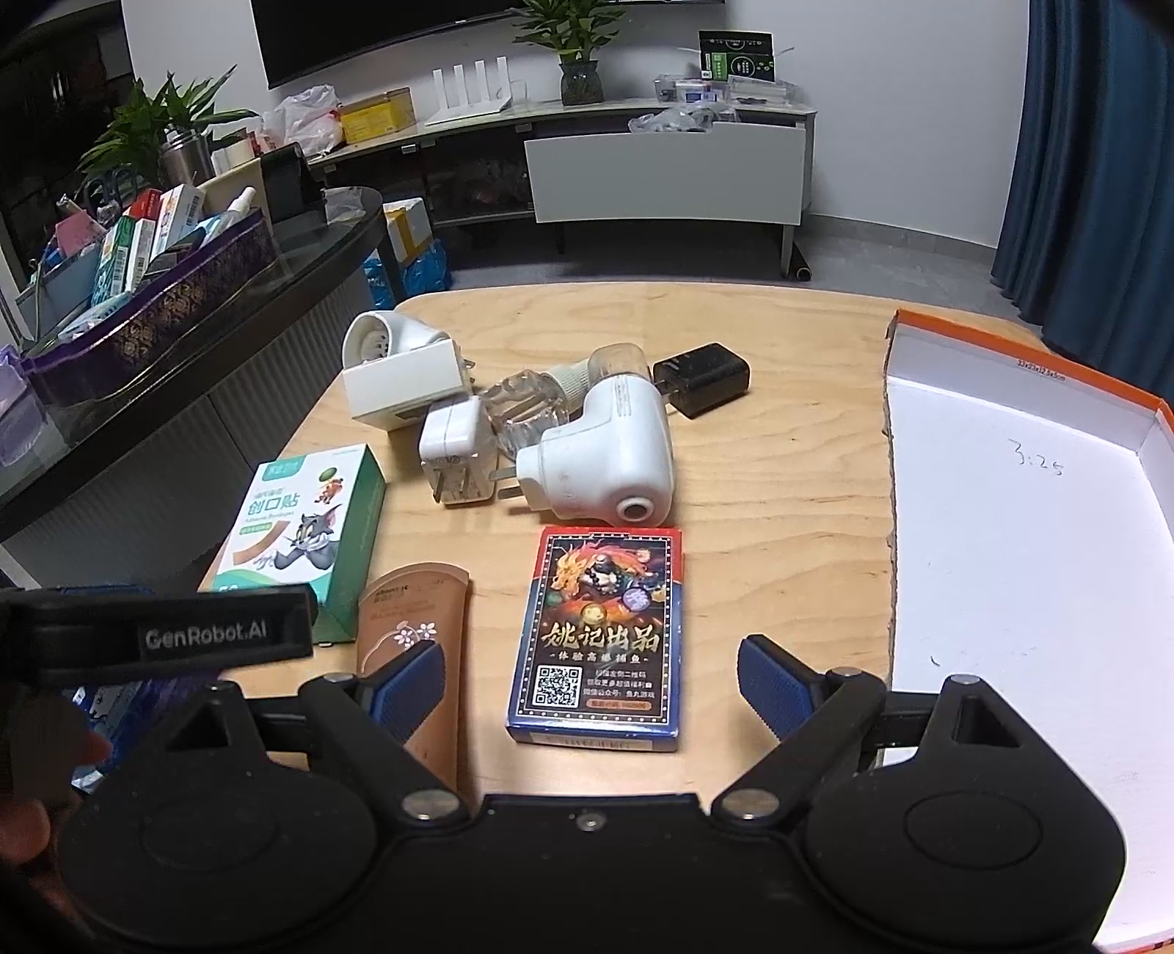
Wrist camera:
For my lab report, what is the width of the card pack? [centimeters] Round it. Don't use digits.
six centimetres
The green-and-white bandage box or the black charger, which one's closer?
the green-and-white bandage box
Pick the farther one: the brown tube or the wooden table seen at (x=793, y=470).
the wooden table
Which is closer to the camera if you compare the card pack and the white adapter?
the card pack
